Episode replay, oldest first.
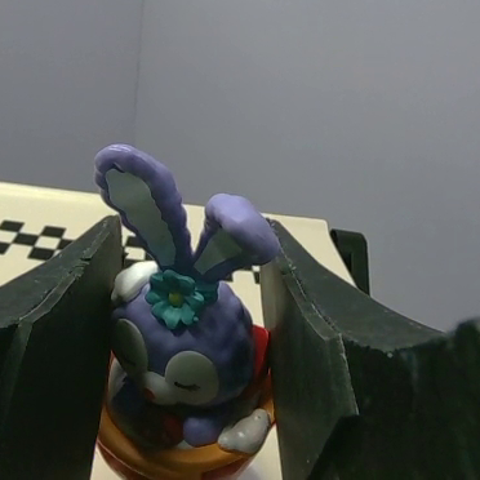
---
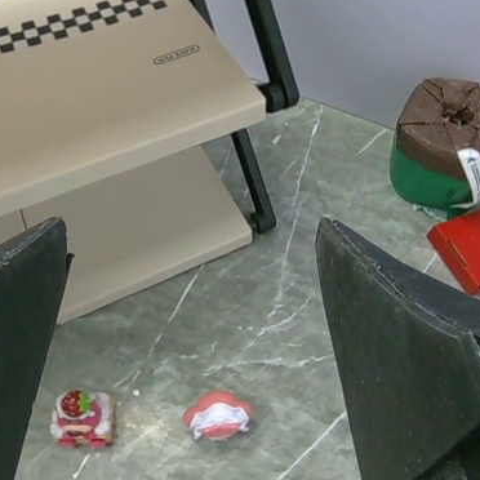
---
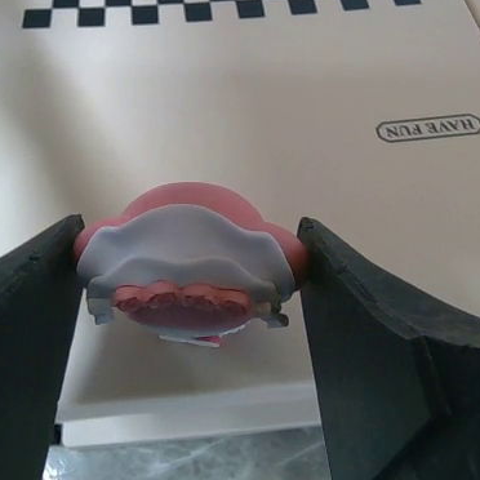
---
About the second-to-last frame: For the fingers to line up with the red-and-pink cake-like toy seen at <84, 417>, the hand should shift one hundred millimetres left.
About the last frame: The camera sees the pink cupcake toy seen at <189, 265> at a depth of one hundred five millimetres.
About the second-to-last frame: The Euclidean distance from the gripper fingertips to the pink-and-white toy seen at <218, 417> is three hundred thirty-five millimetres.
